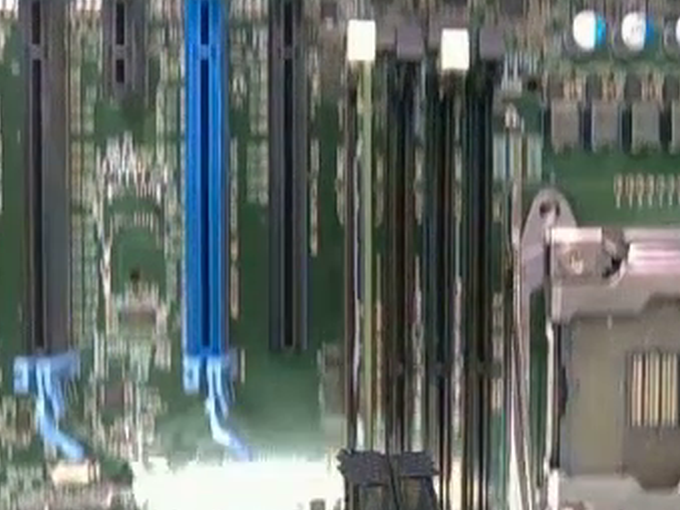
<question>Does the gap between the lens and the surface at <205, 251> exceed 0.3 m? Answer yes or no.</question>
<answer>No</answer>
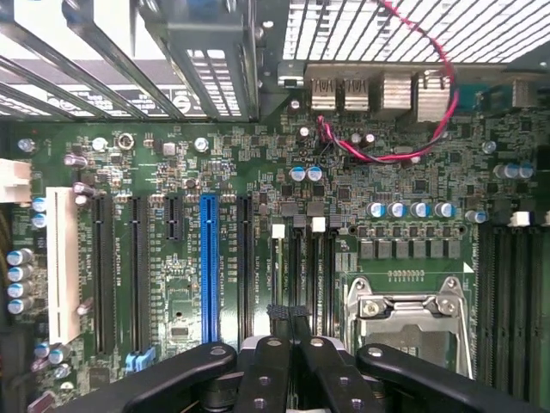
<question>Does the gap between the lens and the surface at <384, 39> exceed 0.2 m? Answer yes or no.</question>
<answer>No</answer>
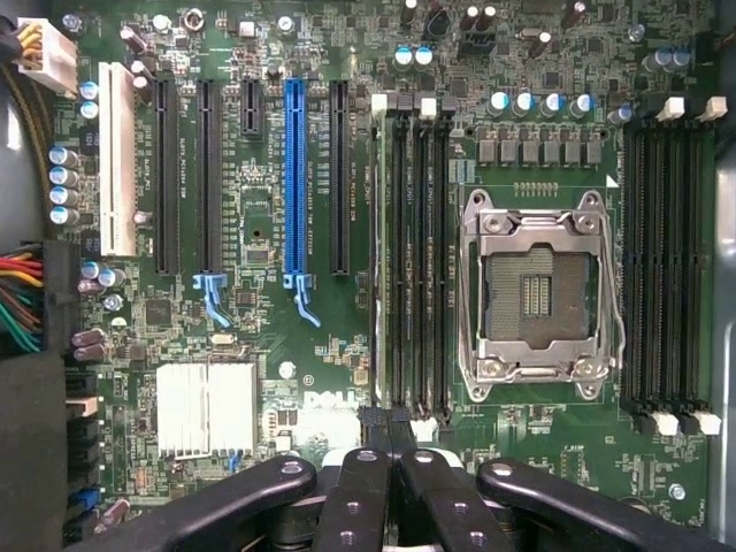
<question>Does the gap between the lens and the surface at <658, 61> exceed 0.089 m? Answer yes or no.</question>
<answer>Yes</answer>
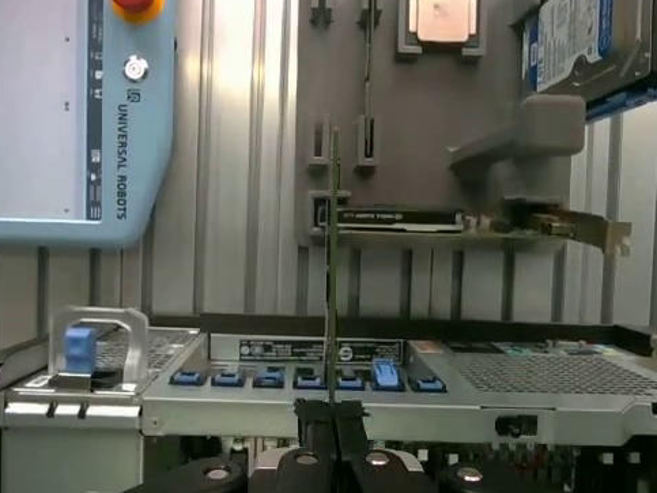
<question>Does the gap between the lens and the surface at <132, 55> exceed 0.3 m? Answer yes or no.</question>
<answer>Yes</answer>
